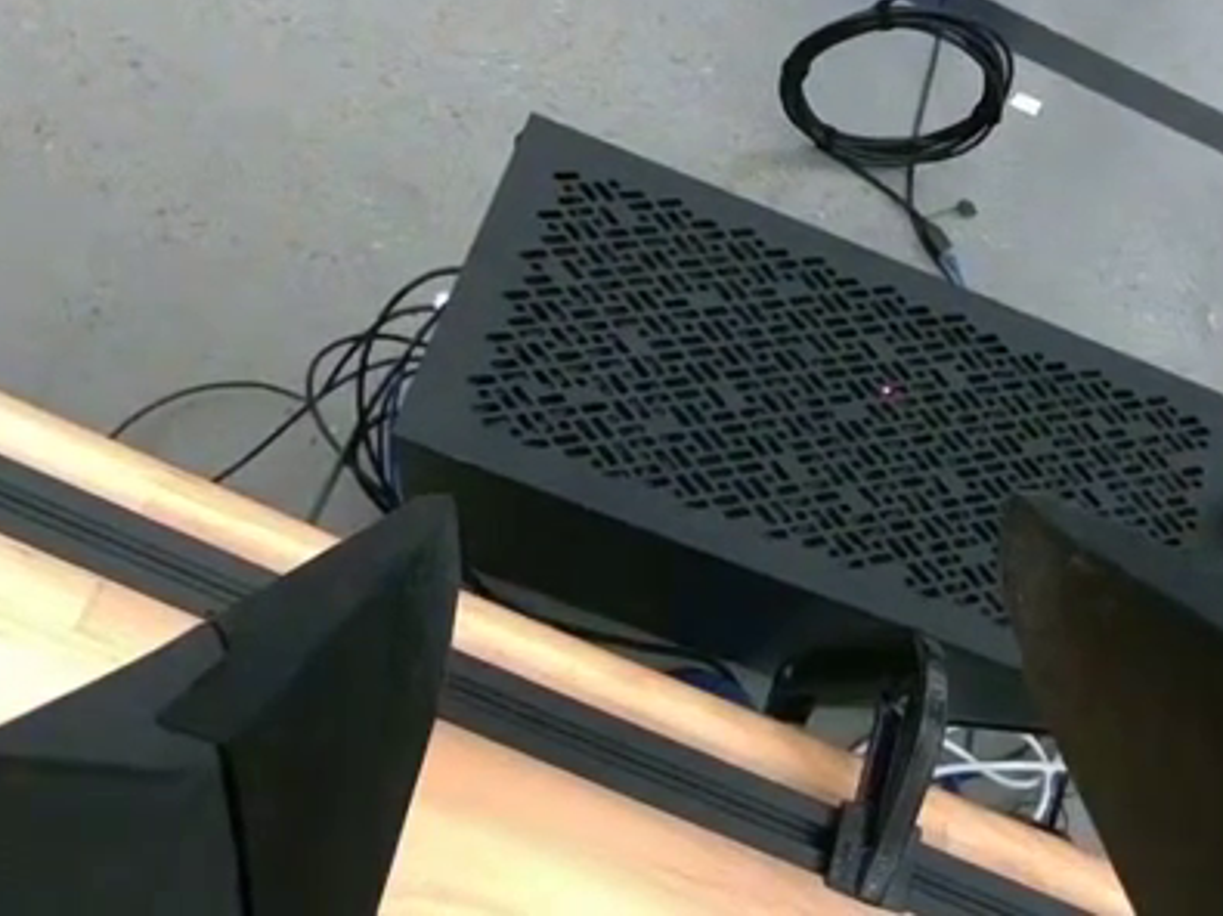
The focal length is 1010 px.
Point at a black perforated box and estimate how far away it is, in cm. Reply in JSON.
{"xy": [732, 422], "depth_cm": 65.2}
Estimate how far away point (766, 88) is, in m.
1.431
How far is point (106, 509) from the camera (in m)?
0.295
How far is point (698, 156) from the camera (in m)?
1.380
